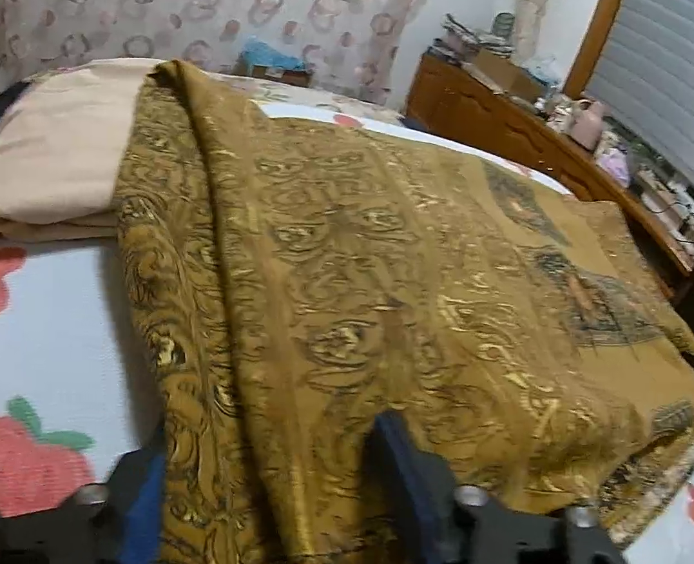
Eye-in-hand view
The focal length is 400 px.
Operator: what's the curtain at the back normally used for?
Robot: covering a window or blocking light
Operator: Which is closest to the camera between the white flowered cover @ [34, 353] and the mustard-brown patterned cloth @ [356, 289]?
Robot: The nearer one is the white flowered cover.
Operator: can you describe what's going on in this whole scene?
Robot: a gripper is reaching toward a mustard-brown patterned cloth spread over a white surface with red flowers. a beige folded cloth sits off to the left, and a patterned curtain hangs at the back. on the right there's a long wooden piece of furniture cluttered with small items, near a grey slatted panel with a wooden frame.
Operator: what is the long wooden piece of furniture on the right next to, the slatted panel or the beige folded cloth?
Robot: the slatted panel
